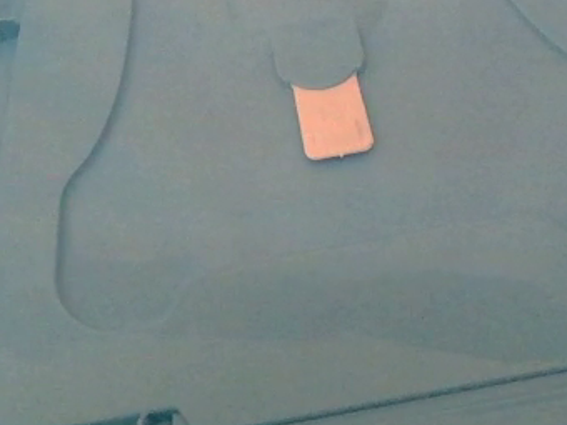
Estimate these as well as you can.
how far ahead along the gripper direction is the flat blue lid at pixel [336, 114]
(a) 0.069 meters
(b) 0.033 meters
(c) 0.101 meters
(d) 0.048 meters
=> (c)
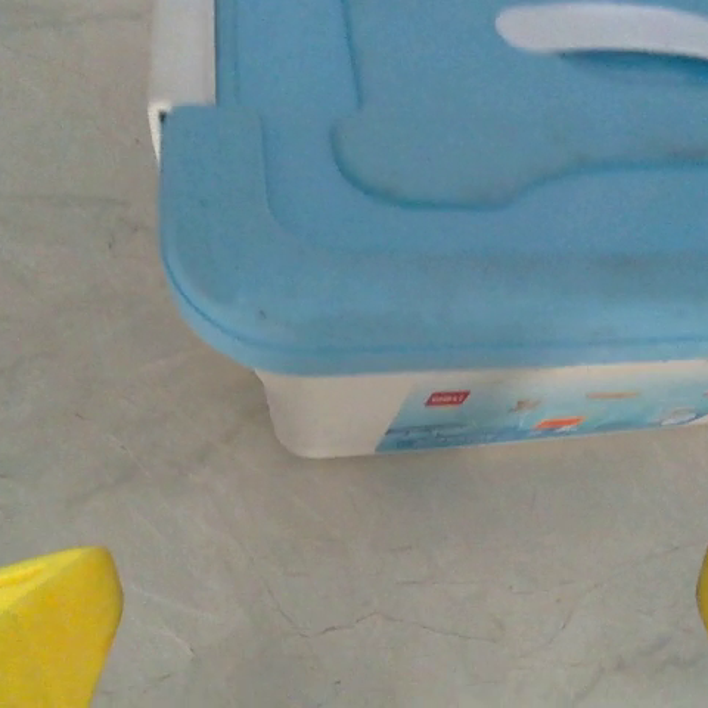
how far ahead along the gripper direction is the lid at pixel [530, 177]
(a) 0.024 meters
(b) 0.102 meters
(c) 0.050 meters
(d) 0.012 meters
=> (b)
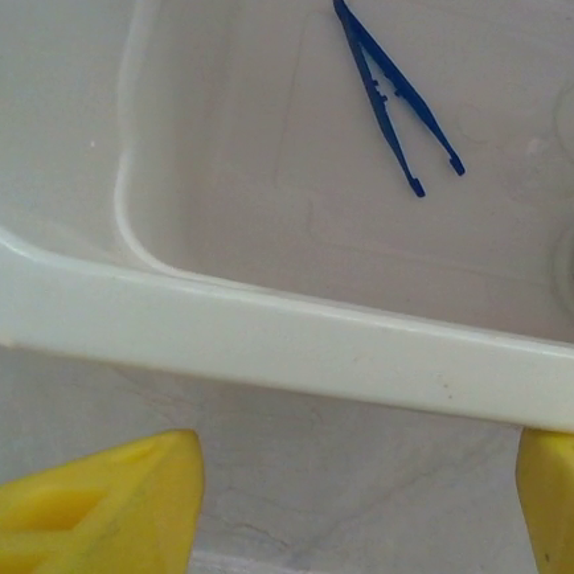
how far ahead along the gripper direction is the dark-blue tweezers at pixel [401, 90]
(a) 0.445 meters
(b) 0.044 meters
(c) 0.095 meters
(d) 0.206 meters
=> (d)
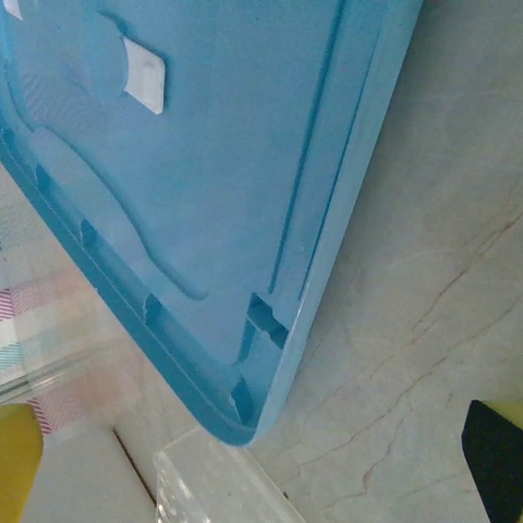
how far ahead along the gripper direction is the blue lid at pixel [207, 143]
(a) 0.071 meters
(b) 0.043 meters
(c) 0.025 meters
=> (a)
